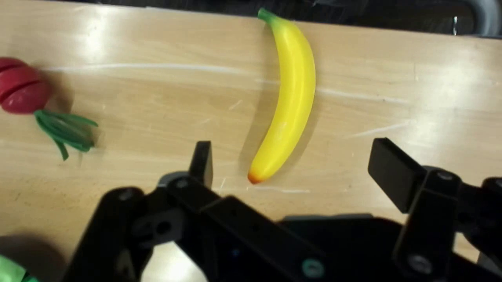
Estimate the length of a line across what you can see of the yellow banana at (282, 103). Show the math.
Physical size ~ 15.4 cm
Opposite edges: (279, 168), (288, 20)
Size in pixels = sqrt((288 - 279)**2 + (168 - 20)**2) = 148 px
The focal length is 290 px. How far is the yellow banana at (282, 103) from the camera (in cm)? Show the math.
Depth = focal length * physical size / size in pixels = 290 * 15.4 / 148 = 30.2 cm
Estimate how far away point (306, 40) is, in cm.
31.8
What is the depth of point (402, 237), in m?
0.08
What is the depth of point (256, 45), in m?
0.32
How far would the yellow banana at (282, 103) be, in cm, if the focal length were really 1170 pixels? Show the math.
Depth = focal length * physical size / size in pixels = 1170 * 15.4 / 148 = 121.7 cm
